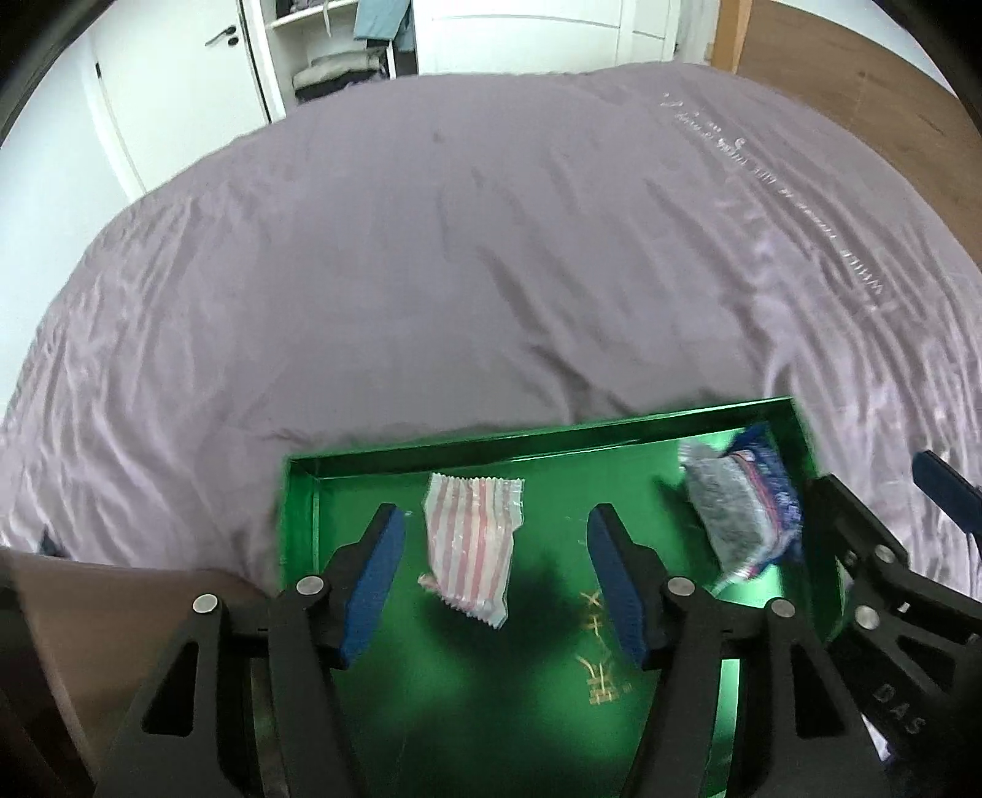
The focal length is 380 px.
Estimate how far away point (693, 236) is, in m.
0.269
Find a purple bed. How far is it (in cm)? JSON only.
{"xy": [461, 264], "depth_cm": 25.3}
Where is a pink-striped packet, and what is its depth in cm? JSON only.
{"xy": [471, 544], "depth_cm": 16.5}
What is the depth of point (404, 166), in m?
0.333
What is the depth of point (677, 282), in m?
0.243
